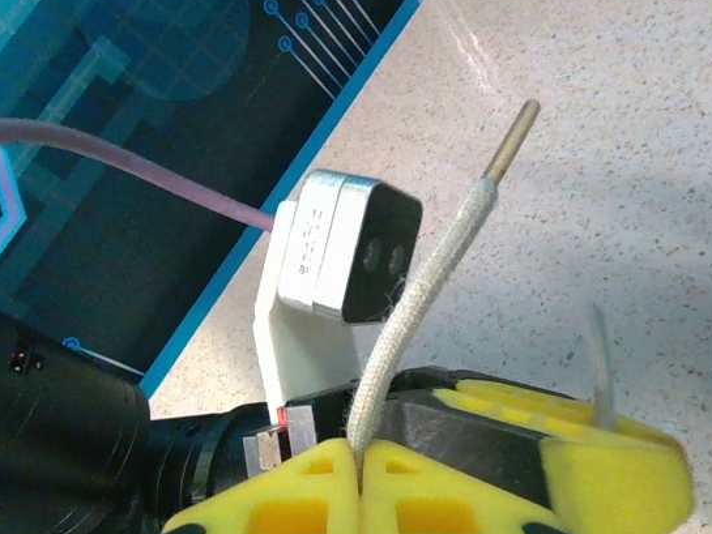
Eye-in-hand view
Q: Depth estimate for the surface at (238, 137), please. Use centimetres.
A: I'd say 62.5cm.
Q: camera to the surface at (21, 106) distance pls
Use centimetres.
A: 48.8cm from the camera.
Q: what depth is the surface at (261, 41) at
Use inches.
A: About 24.0in from the camera.
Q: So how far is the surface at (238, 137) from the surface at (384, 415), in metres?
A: Roughly 0.552m in a straight line.
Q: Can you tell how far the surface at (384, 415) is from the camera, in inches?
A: I'd say 5.2in.
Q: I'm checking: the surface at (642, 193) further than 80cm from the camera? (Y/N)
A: N
